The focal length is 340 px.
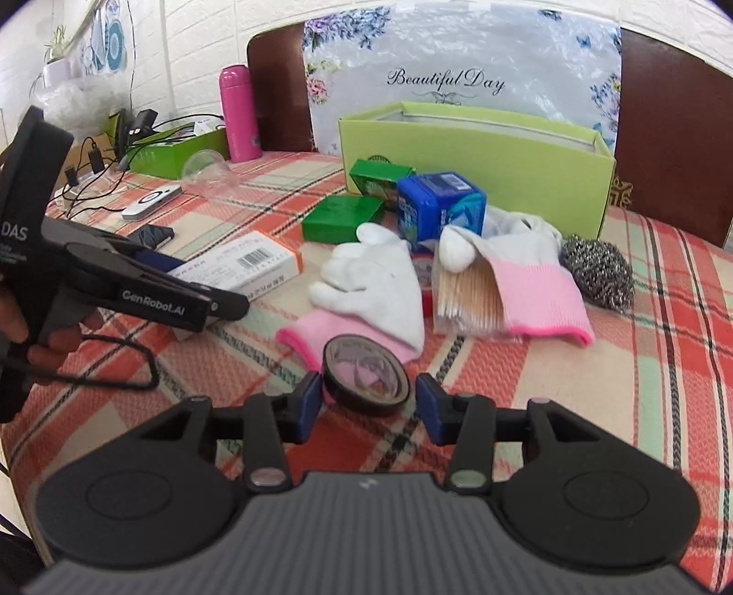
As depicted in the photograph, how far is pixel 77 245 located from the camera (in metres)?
0.121

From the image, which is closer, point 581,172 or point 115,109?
point 581,172

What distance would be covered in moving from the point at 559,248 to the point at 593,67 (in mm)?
272

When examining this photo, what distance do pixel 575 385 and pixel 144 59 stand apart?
4.133 ft

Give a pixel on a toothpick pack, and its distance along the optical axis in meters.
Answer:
(467, 298), 0.196 meters

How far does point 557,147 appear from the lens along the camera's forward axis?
0.232 meters

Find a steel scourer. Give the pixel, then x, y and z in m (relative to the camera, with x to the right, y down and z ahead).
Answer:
[595, 274], at (0.164, -0.017, 0.205)

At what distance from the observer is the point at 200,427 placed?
0.233ft

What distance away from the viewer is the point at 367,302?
0.638ft

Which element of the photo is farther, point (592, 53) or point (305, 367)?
point (592, 53)

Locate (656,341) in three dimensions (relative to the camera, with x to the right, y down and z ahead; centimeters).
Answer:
(20.8, 3.1, 17.8)

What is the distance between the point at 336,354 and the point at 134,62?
1259 millimetres

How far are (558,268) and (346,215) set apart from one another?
182 millimetres

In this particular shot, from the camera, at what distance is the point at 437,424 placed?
96 mm

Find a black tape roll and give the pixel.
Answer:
[365, 381]

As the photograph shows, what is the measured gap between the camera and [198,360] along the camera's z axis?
19.2cm

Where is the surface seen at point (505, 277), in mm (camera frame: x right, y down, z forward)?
(82, -12, 193)

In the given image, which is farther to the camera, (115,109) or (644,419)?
(115,109)

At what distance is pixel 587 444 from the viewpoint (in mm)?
59

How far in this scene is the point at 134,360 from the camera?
0.630ft
